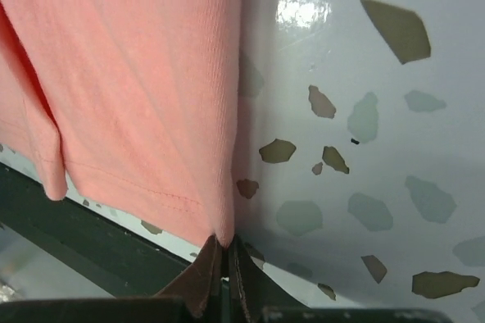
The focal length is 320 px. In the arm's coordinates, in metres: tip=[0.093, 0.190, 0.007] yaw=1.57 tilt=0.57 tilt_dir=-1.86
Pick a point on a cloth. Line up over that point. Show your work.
Cloth: pixel (133, 78)
Going straight down, the gripper lands at: (227, 239)
Error right in the picture ≈ -0.040 m
Error up in the picture ≈ 0.068 m
Picture right, in the arm's axes = (cos(yaw), sin(yaw)) = (cos(1.57), sin(1.57)) = (0.001, 1.000)
Picture up, in the arm's axes = (-sin(yaw), cos(yaw)) = (-1.000, 0.001)
Move = error right · picture right + error up · picture up = -0.040 · (0.001, 1.000) + 0.068 · (-1.000, 0.001) = (-0.068, -0.040) m
Goal = tip + move = (0.093, 0.190) + (-0.068, -0.040) = (0.025, 0.150) m
Distance to move = √((-0.068)² + (-0.040)²) = 0.079 m
Already lined up (within 0.02 m)? 0.079 ≥ 0.02, so no
